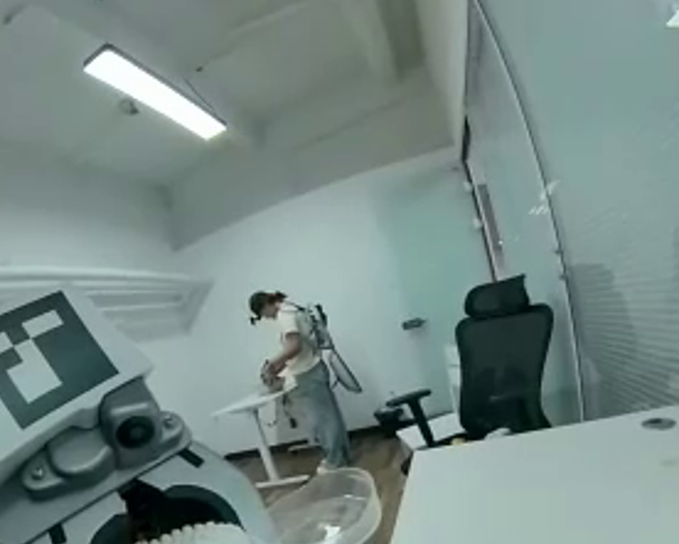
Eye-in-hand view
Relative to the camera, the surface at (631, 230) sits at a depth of 0.770 m.
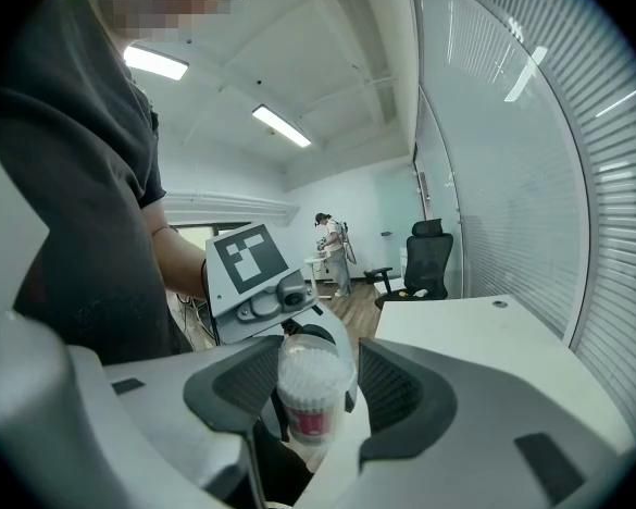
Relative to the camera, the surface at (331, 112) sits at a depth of 2.471 m.
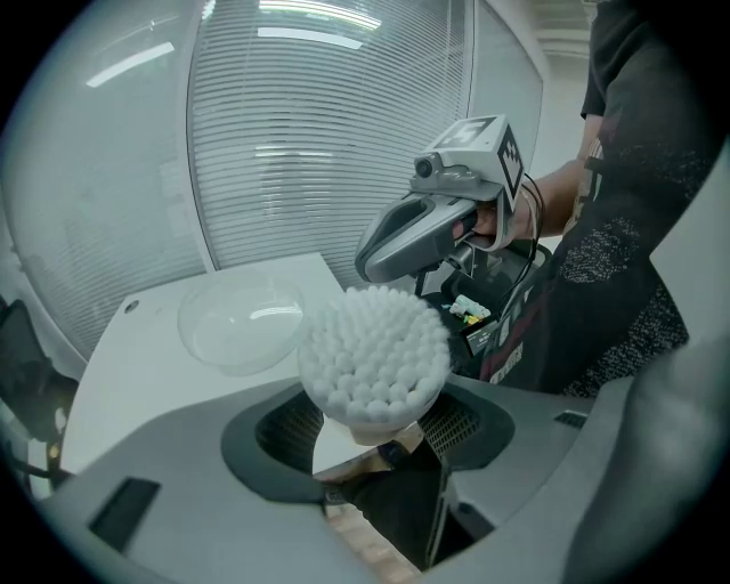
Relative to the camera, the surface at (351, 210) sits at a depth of 0.620 m.
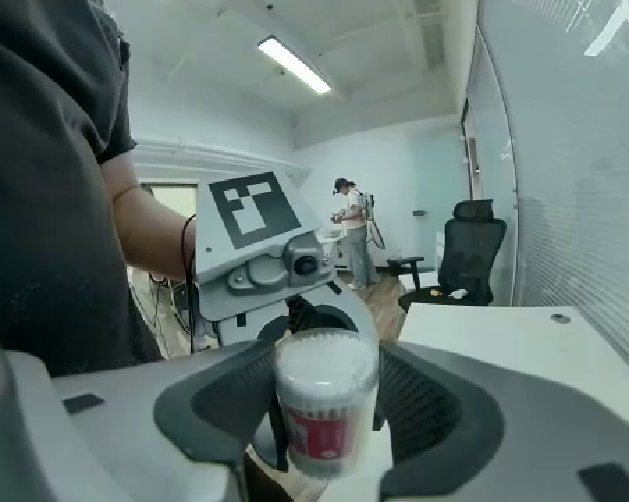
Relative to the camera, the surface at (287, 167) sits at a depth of 3.387 m.
